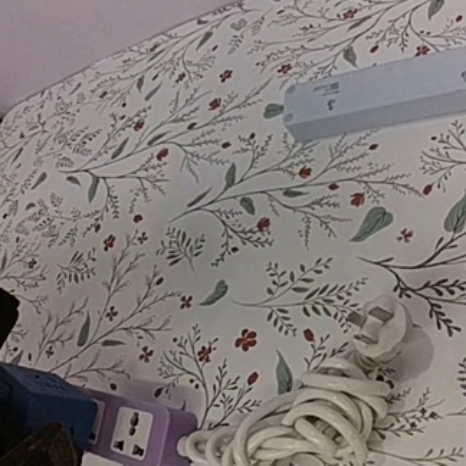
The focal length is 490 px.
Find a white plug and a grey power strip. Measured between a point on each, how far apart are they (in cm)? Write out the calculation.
White plug: at (384, 324), depth ≈ 25.4 cm
Grey power strip: at (449, 81), depth ≈ 33.8 cm
Offset in the image plane ≈ 16.8 cm
Depth offset = 33.8 − 25.4 = 8.4 cm
Straight-line distance = √(offset in the image plane² + depth offset²) = √(16.8² + 8.4²) = 18.8 cm
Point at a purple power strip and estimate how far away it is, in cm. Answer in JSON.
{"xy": [135, 433], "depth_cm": 29.8}
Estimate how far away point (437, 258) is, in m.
0.30
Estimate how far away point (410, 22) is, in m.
0.43
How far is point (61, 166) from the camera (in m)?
0.59
